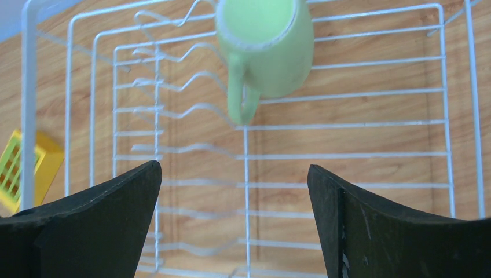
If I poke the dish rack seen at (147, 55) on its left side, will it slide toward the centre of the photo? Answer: Yes
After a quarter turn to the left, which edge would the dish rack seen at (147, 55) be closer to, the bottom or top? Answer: Bottom
